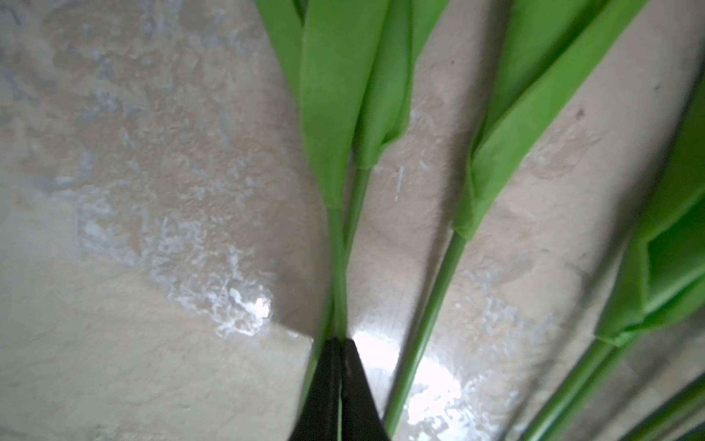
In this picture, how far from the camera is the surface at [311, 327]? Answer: About 9.9 centimetres.
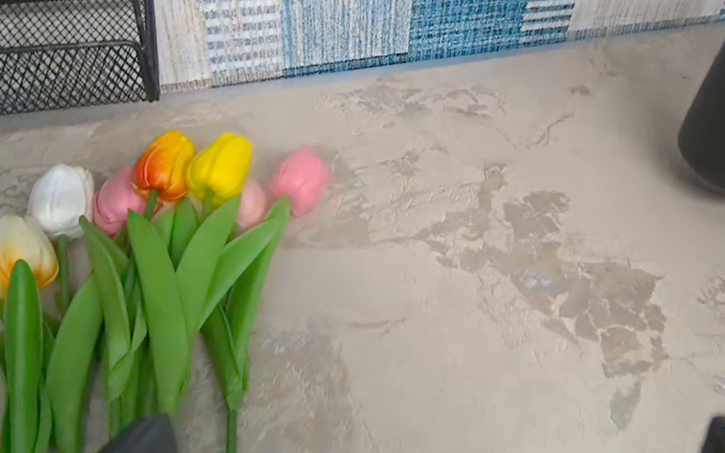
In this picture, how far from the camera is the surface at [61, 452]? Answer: About 29.7 centimetres.
